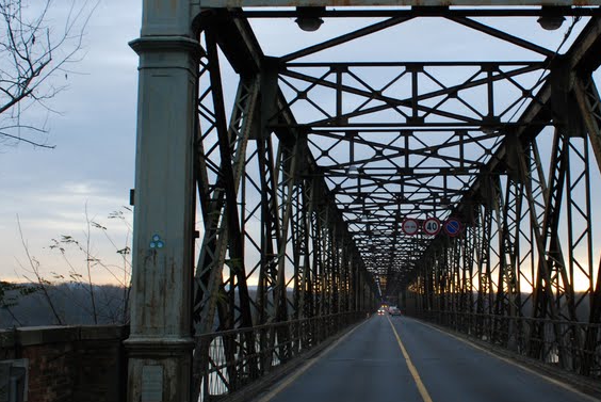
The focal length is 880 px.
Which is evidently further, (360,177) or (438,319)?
(438,319)

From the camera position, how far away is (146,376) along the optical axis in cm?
1082

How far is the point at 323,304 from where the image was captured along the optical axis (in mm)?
38782

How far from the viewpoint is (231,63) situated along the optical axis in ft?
55.9

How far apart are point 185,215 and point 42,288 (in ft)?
6.71

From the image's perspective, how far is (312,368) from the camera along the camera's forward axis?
70.5 feet

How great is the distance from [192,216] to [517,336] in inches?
682

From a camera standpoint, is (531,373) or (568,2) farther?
(531,373)

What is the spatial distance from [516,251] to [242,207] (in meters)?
15.0

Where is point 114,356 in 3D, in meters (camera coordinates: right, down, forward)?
(-2.20, 1.85, 10.83)

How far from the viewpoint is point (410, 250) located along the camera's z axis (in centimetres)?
7682

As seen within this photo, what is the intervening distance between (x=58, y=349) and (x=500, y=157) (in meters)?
20.7

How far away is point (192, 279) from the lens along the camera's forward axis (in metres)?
11.5

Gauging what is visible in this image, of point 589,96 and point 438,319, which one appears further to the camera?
point 438,319

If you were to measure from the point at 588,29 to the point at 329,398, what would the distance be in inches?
312

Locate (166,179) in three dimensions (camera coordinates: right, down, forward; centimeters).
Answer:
(-165, -27, 1114)

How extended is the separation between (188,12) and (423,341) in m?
25.9

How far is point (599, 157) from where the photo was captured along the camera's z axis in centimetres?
1400

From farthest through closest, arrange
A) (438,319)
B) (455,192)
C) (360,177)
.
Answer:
(438,319) → (455,192) → (360,177)

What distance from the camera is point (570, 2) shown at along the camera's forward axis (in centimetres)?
1142

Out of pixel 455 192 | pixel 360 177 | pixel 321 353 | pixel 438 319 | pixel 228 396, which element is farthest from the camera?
pixel 438 319

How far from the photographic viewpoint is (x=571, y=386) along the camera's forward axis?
51.2 ft

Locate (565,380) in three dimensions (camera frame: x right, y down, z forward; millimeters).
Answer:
(5120, 3471, 16716)
